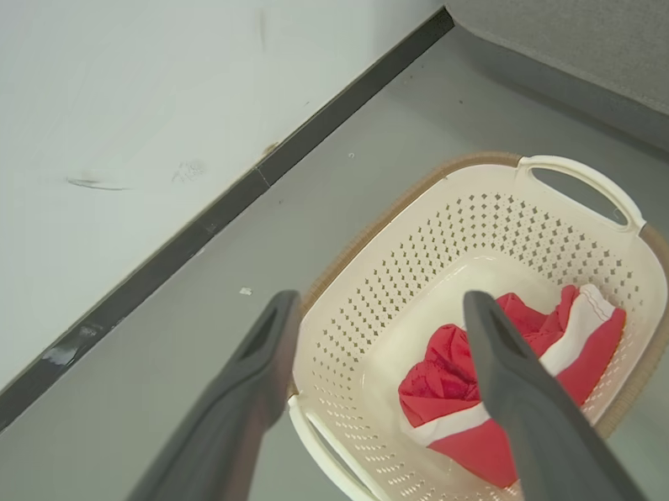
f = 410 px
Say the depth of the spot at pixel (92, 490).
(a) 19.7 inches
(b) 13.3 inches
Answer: a
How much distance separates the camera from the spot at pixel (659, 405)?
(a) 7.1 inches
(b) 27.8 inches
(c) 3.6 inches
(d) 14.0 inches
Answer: d
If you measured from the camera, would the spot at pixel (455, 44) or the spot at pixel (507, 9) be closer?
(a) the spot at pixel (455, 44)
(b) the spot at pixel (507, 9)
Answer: b
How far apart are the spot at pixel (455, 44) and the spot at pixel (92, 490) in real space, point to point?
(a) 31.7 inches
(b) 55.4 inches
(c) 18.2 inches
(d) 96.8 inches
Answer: a
